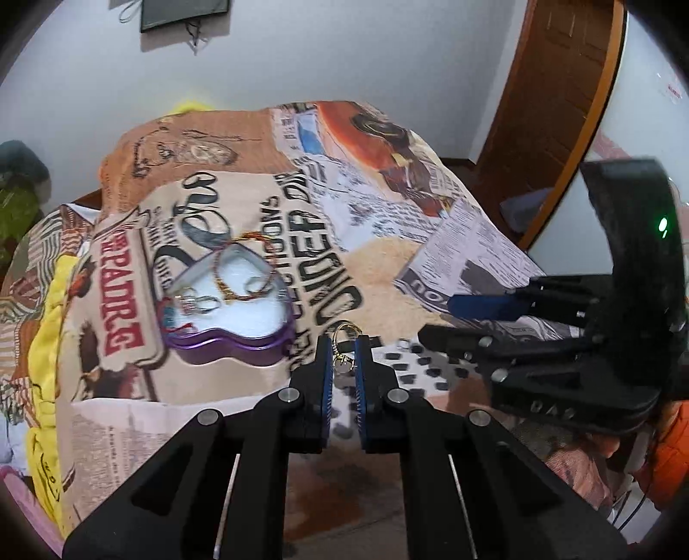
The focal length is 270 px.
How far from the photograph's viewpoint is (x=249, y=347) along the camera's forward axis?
156mm

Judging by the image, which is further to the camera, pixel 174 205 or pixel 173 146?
pixel 173 146

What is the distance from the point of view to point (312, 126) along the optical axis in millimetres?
584

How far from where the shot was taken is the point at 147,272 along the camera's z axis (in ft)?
0.653

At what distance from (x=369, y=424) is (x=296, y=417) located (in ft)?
0.072

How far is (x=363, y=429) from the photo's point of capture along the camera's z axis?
0.231 ft

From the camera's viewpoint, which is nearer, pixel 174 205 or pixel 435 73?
pixel 174 205

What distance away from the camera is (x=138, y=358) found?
0.142 m

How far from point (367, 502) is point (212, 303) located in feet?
0.535

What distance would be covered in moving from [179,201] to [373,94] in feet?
4.580

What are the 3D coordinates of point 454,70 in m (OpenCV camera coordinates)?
(0.726, -1.372, 1.234)

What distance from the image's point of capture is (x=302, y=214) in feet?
0.922

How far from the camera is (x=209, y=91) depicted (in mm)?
876

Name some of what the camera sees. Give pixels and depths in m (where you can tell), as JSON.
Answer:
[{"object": "purple tin", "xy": [241, 340], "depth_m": 0.153}, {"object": "bed", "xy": [388, 259], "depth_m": 0.236}, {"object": "gold ring", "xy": [345, 345]}]

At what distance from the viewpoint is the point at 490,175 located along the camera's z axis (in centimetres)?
179.0

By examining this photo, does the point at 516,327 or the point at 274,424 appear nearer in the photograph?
the point at 274,424

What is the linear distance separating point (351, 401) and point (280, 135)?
0.614 meters

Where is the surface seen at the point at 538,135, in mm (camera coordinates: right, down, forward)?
(1337, -980, 1260)
